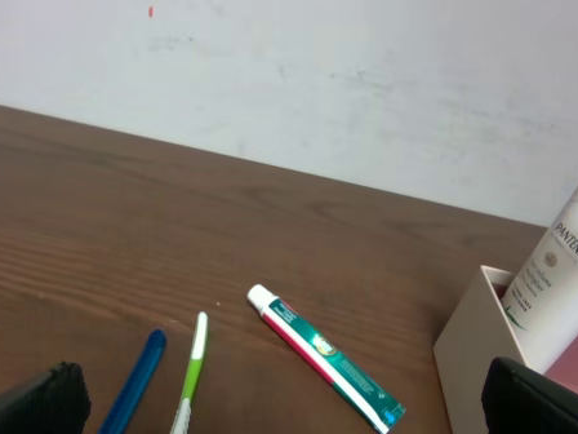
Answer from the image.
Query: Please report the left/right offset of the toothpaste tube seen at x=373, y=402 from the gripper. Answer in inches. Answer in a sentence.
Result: With respect to the gripper tips, the lateral displacement of the toothpaste tube seen at x=373, y=402 is 2.7 in to the right.
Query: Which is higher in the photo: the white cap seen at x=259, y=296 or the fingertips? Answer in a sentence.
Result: The white cap seen at x=259, y=296 is higher in the photo.
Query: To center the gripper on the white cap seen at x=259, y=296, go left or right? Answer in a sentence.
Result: Aligning the TCP with the white cap seen at x=259, y=296 requires a shift to the left.
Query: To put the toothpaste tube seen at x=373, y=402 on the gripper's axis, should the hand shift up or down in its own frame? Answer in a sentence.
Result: To aim directly at the toothpaste tube seen at x=373, y=402, the end effector must shift, in its own frame, down.
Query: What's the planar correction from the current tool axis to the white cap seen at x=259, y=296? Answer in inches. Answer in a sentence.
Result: The sideways and vertical offset from the gripper's axis to the white cap seen at x=259, y=296 is 0.5 in to the left and 4.9 in down.
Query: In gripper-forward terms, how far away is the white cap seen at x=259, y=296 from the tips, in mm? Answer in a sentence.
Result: To be level with the white cap seen at x=259, y=296, the gripper must still advance 214 mm.
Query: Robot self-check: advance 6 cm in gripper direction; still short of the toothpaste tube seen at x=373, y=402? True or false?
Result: True
